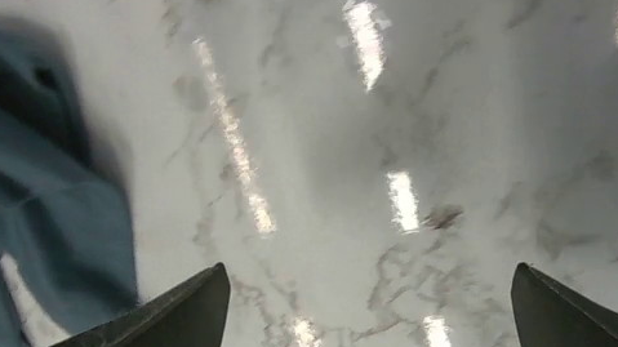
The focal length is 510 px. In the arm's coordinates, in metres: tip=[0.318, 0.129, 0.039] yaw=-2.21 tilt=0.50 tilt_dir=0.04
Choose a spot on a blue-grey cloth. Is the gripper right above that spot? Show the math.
Blue-grey cloth: at (40, 209)
Spot straight below the gripper: (396, 233)
Offset right in the picture ~ -0.158 m
Offset up in the picture ~ -0.013 m (as if seen from straight overhead; perspective puts the point's pixel above the landing spot)
Picture right, in the arm's axes = (cos(yaw), sin(yaw)) = (cos(-2.21), sin(-2.21)) = (-0.597, -0.803)
Picture up, in the arm's axes = (-sin(yaw), cos(yaw)) = (0.803, -0.597)
Move = offset right * picture right + offset up * picture up = -0.158 * (-0.597, -0.803) + (-0.013) * (0.803, -0.597) = (0.084, 0.135) m
Target = tip + move = (0.318, 0.129) + (0.084, 0.135) = (0.402, 0.264) m
Distance to move = sqrt(0.084**2 + 0.135**2) = 0.159 m
Lined up (within 0.02 m)? 0.159 >= 0.02, so no
